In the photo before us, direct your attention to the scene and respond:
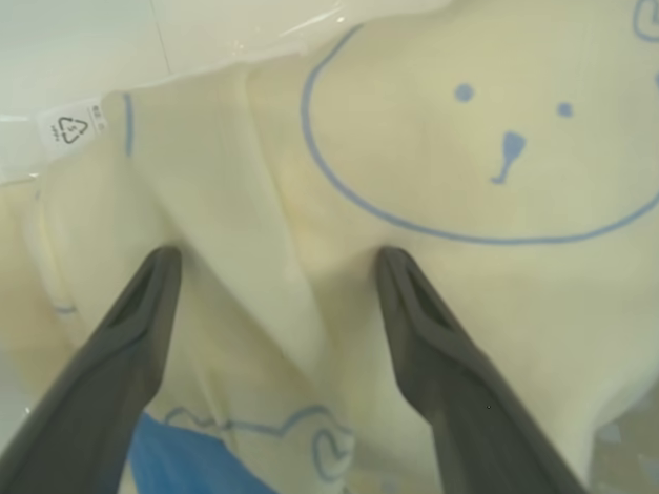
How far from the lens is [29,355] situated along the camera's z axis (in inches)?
7.03

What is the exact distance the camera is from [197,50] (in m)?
0.17

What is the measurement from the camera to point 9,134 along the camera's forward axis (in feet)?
0.53

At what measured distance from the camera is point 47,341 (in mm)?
176

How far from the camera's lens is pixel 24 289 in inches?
6.73

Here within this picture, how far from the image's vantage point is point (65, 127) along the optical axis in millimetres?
163

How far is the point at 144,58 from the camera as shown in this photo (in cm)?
16.4
